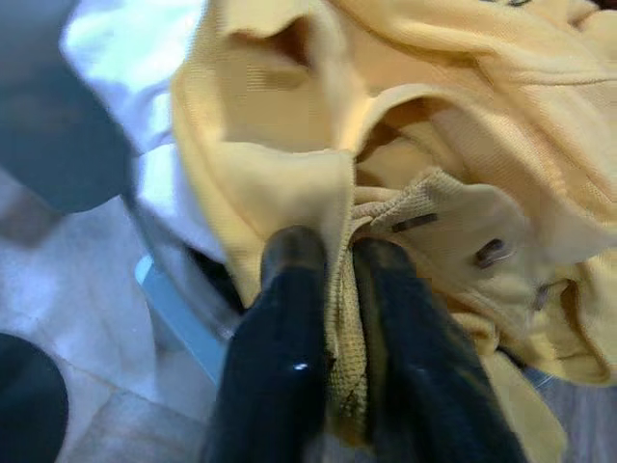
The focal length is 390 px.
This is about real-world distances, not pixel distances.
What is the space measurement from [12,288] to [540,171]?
85.3cm

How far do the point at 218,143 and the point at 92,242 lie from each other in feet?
2.474

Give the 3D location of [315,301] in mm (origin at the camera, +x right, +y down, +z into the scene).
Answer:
(1, 11, 64)

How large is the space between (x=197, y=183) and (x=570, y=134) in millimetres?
120

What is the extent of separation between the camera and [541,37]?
0.450 feet

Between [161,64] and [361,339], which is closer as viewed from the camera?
[361,339]

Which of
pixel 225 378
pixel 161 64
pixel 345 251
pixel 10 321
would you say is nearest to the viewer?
pixel 225 378

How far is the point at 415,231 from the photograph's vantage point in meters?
0.097

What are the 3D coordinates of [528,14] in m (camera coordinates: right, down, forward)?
(0.079, -0.080, 0.141)

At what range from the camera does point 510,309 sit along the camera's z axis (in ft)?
0.423

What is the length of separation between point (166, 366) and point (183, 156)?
681mm

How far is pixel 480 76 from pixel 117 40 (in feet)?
0.616

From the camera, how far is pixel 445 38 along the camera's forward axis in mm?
129

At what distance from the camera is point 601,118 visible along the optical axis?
0.130 meters

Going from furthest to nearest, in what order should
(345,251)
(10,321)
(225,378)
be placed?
(10,321), (345,251), (225,378)

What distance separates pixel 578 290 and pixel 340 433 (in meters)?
0.131

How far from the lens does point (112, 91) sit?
0.198 meters

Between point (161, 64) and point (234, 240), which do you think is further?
point (161, 64)

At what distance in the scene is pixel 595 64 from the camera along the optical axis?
0.140 metres

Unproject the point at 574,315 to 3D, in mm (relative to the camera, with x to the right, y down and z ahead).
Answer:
(107, 33, 158)

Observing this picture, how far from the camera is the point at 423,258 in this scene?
103 millimetres

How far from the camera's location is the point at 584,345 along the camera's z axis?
0.520 ft

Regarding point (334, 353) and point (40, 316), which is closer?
point (334, 353)
